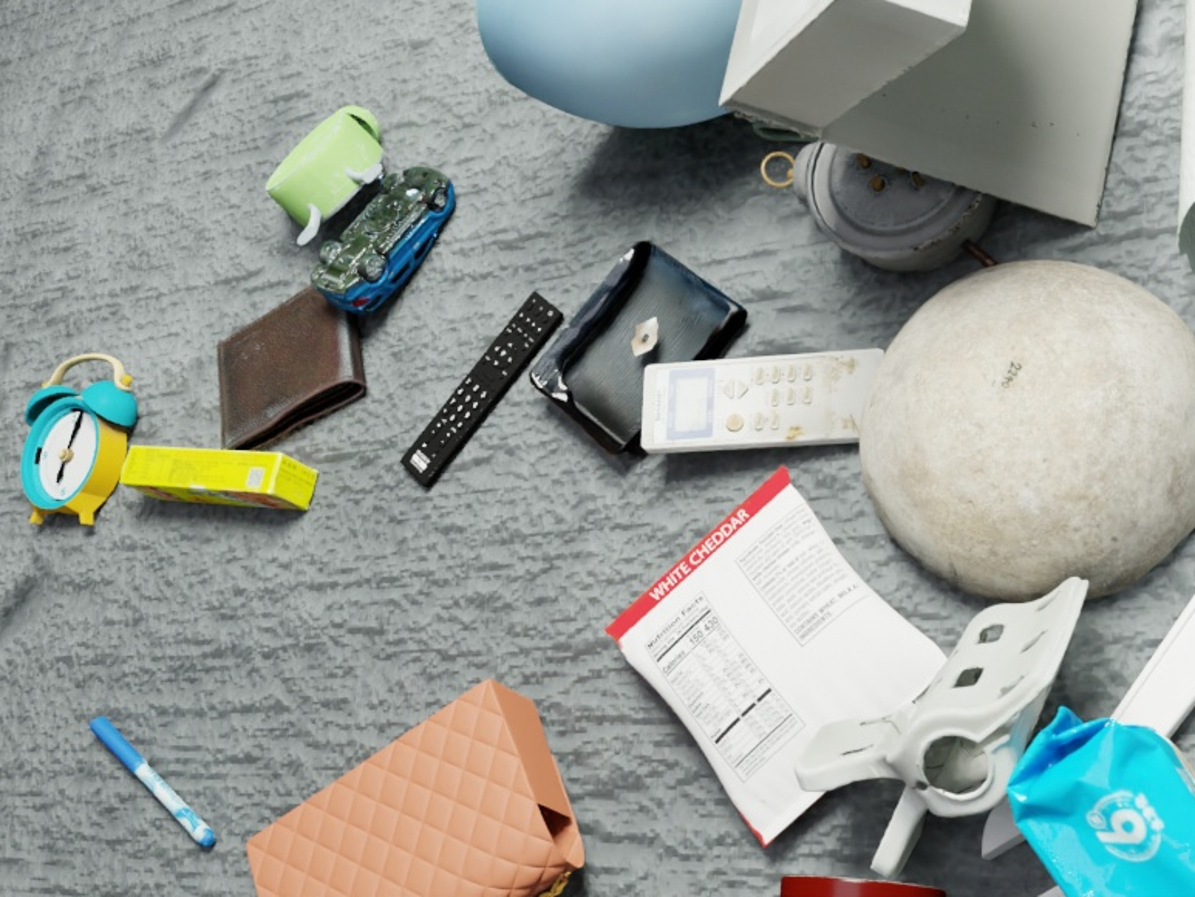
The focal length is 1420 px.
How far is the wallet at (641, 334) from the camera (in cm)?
84.2
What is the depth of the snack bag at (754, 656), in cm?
72.0
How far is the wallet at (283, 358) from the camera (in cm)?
98.7
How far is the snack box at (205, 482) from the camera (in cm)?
96.7
